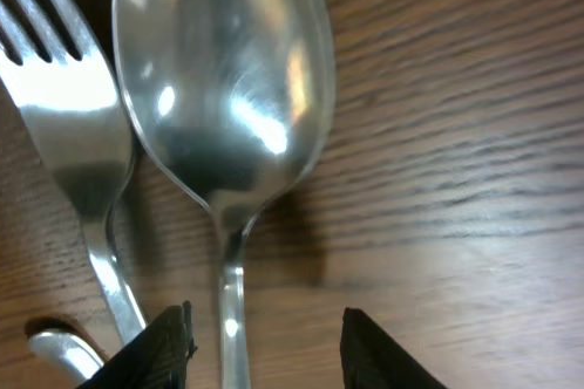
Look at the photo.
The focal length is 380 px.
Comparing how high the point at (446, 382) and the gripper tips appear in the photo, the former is lower.
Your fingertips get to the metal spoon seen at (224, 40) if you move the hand 0.3 in to the left, 2.6 in up and 0.3 in forward.
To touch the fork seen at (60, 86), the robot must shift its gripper 1.8 in to the left, 2.2 in up and 0.6 in forward.
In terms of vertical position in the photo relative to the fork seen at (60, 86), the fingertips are further down.
